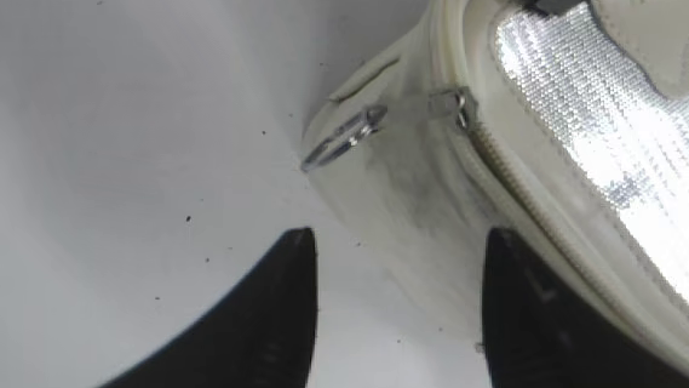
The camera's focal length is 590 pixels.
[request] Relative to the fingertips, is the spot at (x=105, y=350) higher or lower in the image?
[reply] lower
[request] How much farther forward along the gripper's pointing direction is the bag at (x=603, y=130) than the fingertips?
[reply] 5.8 cm
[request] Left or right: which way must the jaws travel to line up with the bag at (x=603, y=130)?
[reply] right
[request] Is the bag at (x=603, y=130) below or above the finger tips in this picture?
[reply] above
